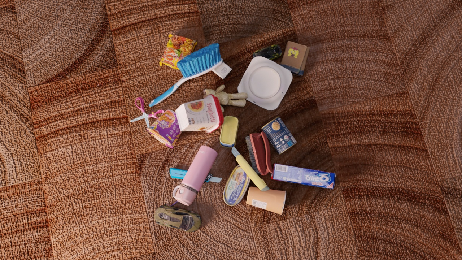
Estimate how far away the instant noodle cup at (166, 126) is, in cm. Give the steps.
Opposite edges: (152, 135), (175, 112)
True span across the view: about 11.1 cm
Span in the image = sqrt((175 - 152)^2 + (135 - 112)^2) = 33 px
Focal length: about 330 px
Depth = focal length * true span / span in the image = 330 * 11.1 / 33 = 111.0 cm
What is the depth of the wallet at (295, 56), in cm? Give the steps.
Opposite edges: (302, 44), (293, 73)
True span across the view: about 11.0 cm
Span in the image = sqrt((302 - 293)^2 + (73 - 44)^2) = 30 px
Depth = focal length * true span / span in the image = 330 * 11.0 / 30 = 121.0 cm
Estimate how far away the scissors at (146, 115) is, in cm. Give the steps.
Opposite edges: (137, 97), (163, 113)
True span across the view: about 10.7 cm
Span in the image = sqrt((163 - 137)^2 + (113 - 97)^2) = 31 px
Depth = focal length * true span / span in the image = 330 * 10.7 / 31 = 113.9 cm
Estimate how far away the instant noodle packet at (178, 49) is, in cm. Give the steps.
Opposite edges: (184, 37), (173, 68)
True span across the view: about 12.0 cm
Span in the image = sqrt((184 - 173)^2 + (68 - 37)^2) = 33 px
Depth = focal length * true span / span in the image = 330 * 12.0 / 33 = 120.0 cm
